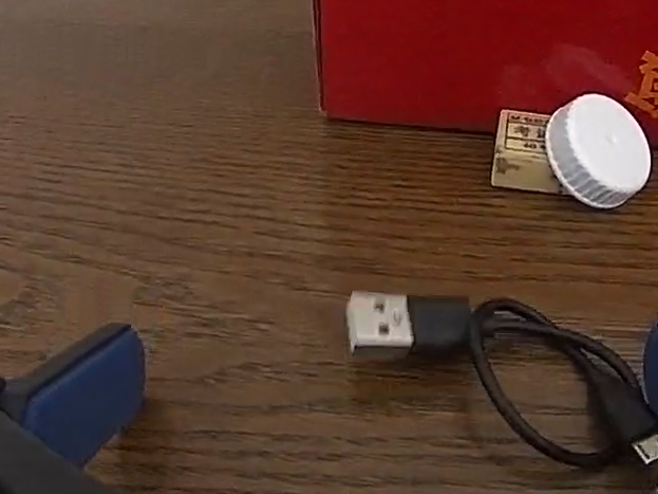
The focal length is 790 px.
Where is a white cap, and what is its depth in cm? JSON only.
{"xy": [598, 146], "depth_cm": 19.8}
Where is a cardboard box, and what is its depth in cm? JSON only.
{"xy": [456, 12], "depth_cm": 20.3}
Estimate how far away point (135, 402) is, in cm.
13.1
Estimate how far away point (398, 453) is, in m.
0.147
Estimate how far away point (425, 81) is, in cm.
21.8
